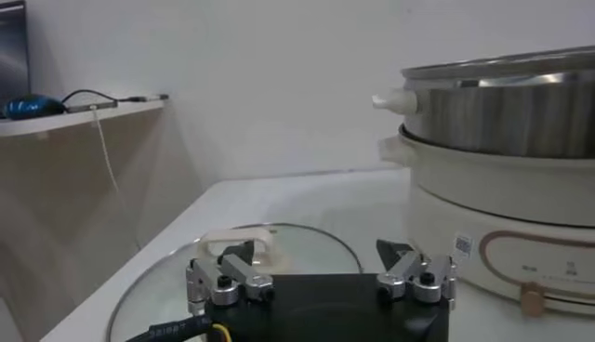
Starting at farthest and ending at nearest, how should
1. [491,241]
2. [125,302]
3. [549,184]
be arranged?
[125,302] > [491,241] > [549,184]

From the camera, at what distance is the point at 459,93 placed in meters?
0.266

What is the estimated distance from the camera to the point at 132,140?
0.761 meters

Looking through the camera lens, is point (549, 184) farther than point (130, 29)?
No

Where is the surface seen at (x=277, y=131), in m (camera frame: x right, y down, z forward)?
(-0.053, -0.097, 0.705)

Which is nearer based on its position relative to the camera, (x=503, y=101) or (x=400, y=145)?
(x=503, y=101)

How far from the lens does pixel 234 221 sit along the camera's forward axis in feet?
1.741

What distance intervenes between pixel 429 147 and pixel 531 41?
47.2 centimetres

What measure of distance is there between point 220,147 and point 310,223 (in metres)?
0.348

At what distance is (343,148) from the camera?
27.41 inches

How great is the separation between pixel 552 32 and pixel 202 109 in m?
0.726

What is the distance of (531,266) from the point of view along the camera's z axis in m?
0.261

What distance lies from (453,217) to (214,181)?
593 millimetres

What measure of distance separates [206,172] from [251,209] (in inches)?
9.62

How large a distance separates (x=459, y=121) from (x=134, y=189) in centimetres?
79.2

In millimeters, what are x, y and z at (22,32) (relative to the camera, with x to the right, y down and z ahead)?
(-648, -328, 708)

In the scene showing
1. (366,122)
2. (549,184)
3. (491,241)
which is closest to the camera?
(549,184)

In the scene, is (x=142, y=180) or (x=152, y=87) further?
(x=142, y=180)

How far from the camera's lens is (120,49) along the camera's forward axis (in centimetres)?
69.7

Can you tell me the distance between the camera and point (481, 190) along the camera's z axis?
0.274m

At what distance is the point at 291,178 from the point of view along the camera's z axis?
711mm

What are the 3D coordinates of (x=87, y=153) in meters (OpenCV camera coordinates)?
(-0.553, -0.052, 0.787)

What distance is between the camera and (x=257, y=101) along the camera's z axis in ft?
2.263
